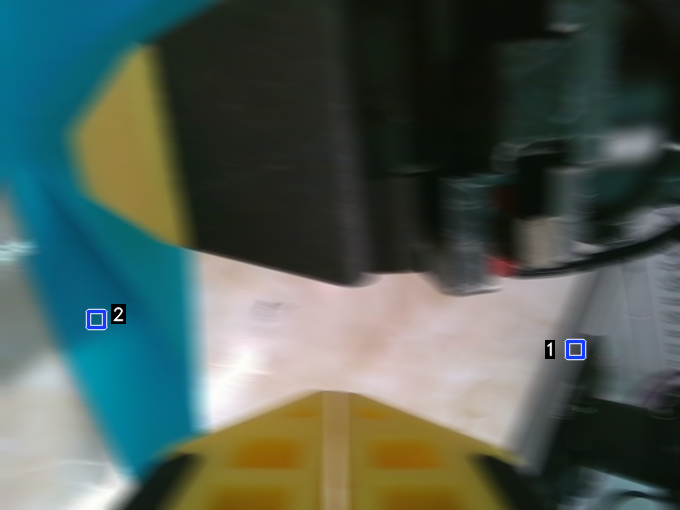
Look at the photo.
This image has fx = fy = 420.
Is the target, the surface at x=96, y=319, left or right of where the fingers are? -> Left.
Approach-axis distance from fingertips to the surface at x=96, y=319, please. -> 0.027 m.
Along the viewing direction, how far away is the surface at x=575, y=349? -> 0.402 m.
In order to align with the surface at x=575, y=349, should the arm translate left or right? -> Right.
